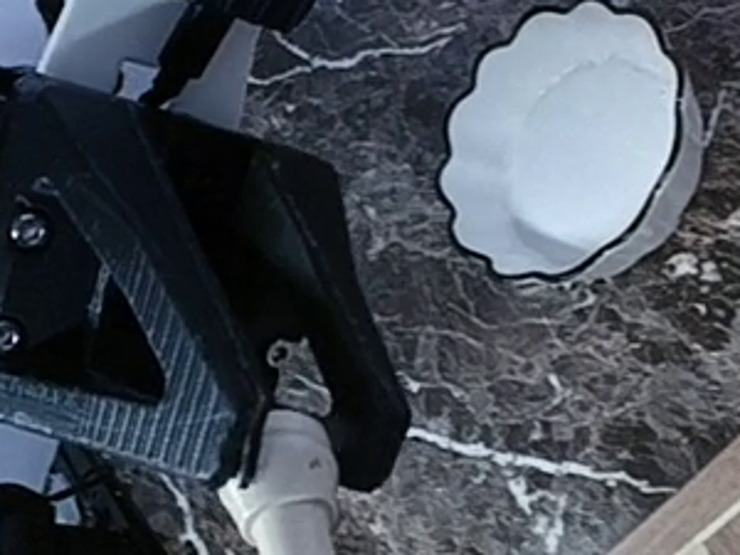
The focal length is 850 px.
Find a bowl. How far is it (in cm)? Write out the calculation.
Position in the image: (568, 156)
Opposite edges: (502, 274), (646, 21)
Apparent size = sqrt((646 - 502)^2 + (274 - 21)^2) = 291 px
True size ≈ 13.4 cm
Depth = focal length * true size / apparent size = 850 * 13.4 / 291 = 39.1 cm
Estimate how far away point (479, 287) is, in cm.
44.3
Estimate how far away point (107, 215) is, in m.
0.133
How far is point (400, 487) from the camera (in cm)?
44.4
